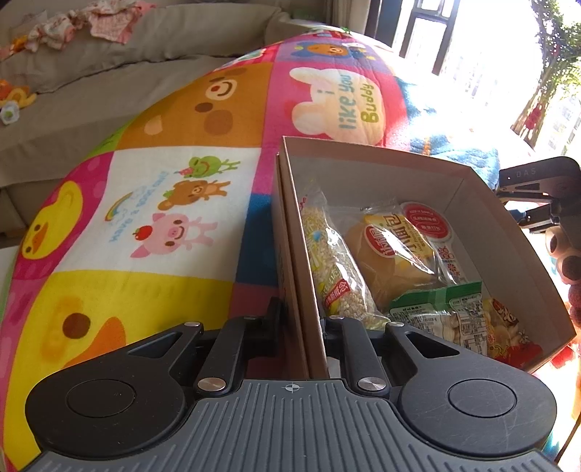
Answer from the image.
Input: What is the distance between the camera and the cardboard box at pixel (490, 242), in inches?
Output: about 7.8in
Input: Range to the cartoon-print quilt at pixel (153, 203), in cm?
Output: about 23.7cm
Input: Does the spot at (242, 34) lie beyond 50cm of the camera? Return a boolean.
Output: true
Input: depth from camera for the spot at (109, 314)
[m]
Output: about 0.149m
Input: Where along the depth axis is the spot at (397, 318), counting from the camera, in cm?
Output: about 15.1cm
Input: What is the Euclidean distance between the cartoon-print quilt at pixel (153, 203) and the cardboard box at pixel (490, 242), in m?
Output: about 0.319m
